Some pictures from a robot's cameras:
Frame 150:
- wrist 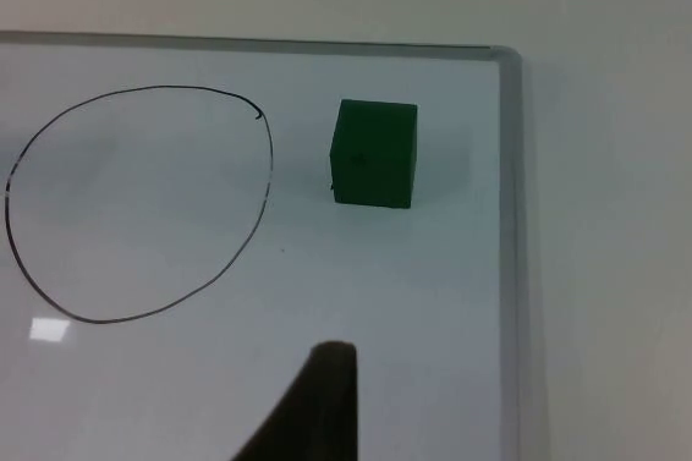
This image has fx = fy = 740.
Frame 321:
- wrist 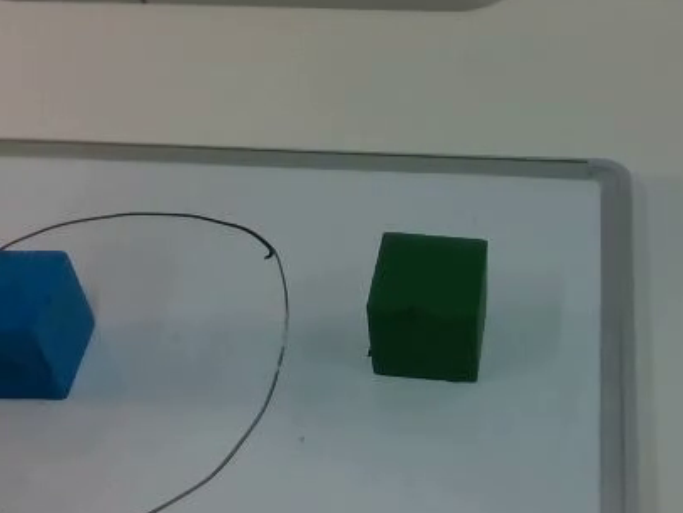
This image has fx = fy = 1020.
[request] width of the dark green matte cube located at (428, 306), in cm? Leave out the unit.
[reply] 5.2
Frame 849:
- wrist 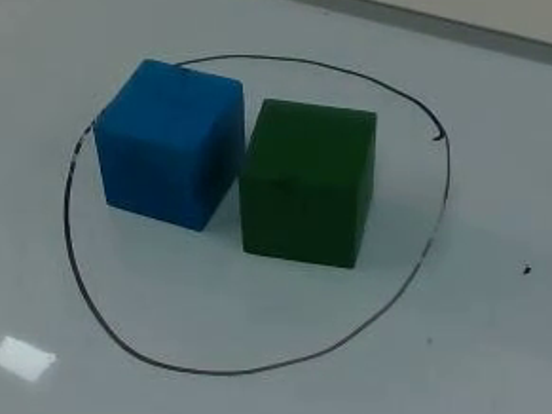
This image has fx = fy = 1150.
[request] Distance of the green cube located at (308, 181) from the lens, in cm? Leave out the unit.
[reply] 46.8
